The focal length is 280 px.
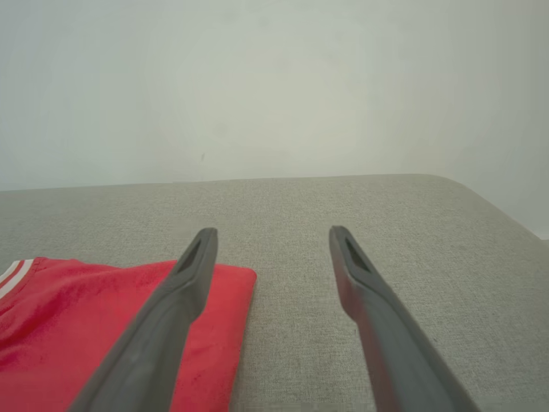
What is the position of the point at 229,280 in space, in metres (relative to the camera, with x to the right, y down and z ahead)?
(-0.039, 0.064, 0.239)

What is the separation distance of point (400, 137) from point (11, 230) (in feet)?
2.265

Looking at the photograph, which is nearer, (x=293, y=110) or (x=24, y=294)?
(x=24, y=294)

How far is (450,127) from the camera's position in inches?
23.87

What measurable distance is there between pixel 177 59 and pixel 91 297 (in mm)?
492

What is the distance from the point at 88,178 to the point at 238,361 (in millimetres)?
638

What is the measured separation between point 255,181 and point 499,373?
15.48 inches

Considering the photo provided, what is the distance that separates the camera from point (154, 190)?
45.5 centimetres

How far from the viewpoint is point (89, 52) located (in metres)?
0.554

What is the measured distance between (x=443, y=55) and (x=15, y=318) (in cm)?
73.2

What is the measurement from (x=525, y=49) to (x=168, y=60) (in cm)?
69.9

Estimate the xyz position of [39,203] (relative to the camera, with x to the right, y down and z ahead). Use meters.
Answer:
(-0.359, -0.004, 0.429)

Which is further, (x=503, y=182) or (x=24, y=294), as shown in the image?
(x=503, y=182)

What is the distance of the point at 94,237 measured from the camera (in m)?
0.333

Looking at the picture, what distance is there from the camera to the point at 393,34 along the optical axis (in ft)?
1.762

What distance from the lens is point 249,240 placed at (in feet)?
1.029

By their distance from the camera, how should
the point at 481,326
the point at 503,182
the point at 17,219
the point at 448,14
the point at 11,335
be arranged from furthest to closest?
the point at 503,182 > the point at 448,14 > the point at 17,219 > the point at 481,326 > the point at 11,335

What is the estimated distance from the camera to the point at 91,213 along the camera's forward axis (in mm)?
387

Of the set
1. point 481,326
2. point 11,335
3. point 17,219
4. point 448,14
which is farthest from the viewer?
point 448,14

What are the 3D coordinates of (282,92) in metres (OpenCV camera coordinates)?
(0.016, -0.229, 0.583)

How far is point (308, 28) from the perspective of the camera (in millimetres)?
537

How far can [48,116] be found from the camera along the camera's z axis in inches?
23.72

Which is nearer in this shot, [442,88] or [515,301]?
[515,301]
